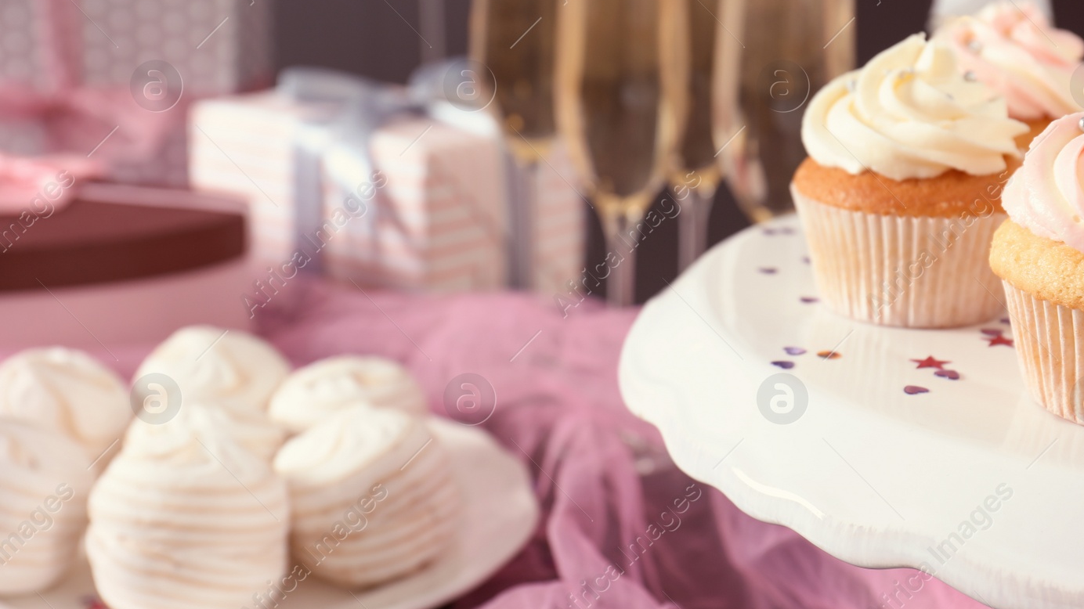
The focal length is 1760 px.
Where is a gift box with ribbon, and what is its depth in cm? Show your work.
Pixel: (376, 185)
Edges: (192, 140), (579, 238)
Span in the image = sqrt((579 - 192)^2 + (238 - 140)^2) = 399 px
Physical span: about 19.9 cm
Depth = focal length * physical span / span in the image = 1760 * 19.9 / 399 = 87.8 cm
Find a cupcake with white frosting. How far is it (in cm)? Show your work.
Pixel: (905, 188)
Edges: (902, 326), (908, 37)
Span in the image = sqrt((908 - 902)^2 + (326 - 37)^2) = 289 px
Physical span: about 8.9 cm
Depth = focal length * physical span / span in the image = 1760 * 8.9 / 289 = 54.2 cm
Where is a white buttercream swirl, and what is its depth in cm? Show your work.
Pixel: (908, 117)
Edges: (806, 115), (1027, 127)
Span in the image = sqrt((1027 - 806)^2 + (127 - 115)^2) = 221 px
Physical span: about 6.8 cm
Depth = focal length * physical span / span in the image = 1760 * 6.8 / 221 = 54.2 cm
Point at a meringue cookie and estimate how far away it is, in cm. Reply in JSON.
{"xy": [187, 526], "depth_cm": 57.6}
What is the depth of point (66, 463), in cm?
61.1
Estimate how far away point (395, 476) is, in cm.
60.8
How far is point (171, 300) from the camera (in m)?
0.798
